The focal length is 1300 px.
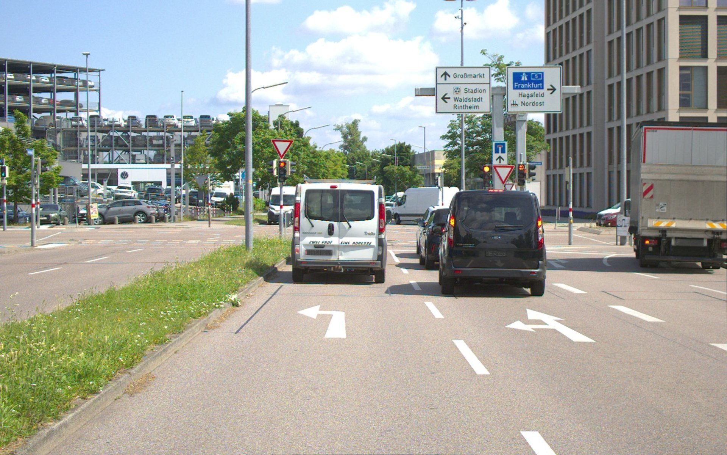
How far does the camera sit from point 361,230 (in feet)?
82.2

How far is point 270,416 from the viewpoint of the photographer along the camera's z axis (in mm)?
9344

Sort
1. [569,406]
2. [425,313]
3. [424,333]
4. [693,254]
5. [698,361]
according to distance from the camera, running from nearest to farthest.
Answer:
[569,406] < [698,361] < [424,333] < [425,313] < [693,254]

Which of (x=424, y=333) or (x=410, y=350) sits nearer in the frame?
(x=410, y=350)

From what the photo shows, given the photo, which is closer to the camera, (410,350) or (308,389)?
(308,389)

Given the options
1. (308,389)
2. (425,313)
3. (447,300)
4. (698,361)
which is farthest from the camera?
(447,300)

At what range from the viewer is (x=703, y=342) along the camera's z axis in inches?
600

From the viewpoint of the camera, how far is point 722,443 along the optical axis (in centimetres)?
842

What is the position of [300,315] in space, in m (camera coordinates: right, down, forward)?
(-0.85, 1.29, 18.20)

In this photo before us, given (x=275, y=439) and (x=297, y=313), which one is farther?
(x=297, y=313)

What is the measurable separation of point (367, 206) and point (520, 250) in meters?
5.91

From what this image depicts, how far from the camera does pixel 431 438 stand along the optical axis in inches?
334

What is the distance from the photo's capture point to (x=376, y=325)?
16515 millimetres

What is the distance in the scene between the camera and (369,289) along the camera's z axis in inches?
944

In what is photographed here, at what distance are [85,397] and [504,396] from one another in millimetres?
3394

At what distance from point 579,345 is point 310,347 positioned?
3115mm

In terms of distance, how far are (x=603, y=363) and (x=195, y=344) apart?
4.19 metres

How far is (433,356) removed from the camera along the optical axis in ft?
43.6

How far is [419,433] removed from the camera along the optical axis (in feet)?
28.2

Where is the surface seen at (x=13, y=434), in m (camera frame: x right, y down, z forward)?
(-1.97, 1.19, 7.36)

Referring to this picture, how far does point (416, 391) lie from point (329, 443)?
2497 mm

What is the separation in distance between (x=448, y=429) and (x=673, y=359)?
530 centimetres

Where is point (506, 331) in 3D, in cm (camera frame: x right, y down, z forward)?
(182, 135, 1628)
